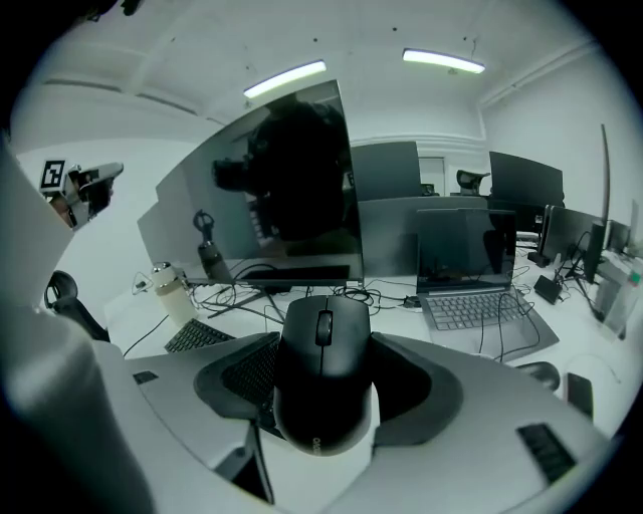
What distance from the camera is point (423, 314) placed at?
31.6cm

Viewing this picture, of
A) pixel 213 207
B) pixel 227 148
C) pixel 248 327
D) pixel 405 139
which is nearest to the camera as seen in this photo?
pixel 227 148

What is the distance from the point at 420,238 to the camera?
1.163 ft

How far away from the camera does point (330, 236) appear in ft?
0.902

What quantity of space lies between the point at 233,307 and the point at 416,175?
2.729 ft

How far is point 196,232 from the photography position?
1.190 ft

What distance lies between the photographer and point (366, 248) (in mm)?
491

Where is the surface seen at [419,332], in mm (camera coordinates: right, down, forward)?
(199, 159, 272)

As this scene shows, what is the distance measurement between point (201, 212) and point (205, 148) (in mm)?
163

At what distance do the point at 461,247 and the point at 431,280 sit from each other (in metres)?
0.124

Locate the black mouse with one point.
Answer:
(323,371)

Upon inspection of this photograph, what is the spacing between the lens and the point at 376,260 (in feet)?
1.631

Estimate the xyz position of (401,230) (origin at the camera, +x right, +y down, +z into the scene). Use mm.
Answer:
(234, -84, 435)

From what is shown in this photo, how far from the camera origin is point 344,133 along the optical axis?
7.92 inches

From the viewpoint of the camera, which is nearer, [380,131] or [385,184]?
[385,184]

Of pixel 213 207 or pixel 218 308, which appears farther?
pixel 218 308

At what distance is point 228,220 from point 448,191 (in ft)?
13.612

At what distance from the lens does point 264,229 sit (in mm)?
302
